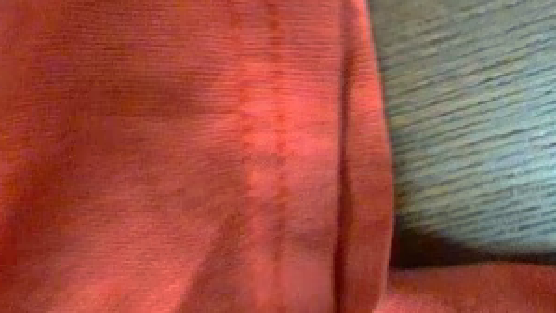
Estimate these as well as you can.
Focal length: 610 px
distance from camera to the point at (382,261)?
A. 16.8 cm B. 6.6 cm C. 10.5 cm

C

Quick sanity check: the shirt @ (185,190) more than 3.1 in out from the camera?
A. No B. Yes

B

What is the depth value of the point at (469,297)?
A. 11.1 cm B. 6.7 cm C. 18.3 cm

A

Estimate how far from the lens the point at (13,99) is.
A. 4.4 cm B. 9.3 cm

B

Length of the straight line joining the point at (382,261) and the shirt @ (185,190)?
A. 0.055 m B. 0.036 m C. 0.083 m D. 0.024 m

B

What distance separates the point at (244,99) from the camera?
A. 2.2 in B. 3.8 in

B

